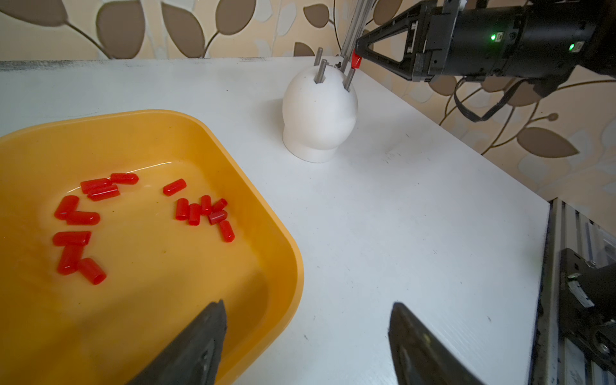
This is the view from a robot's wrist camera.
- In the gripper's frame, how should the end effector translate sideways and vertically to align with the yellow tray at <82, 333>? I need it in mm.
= left 166 and down 71
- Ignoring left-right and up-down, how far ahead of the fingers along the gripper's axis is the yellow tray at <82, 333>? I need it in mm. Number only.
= 35
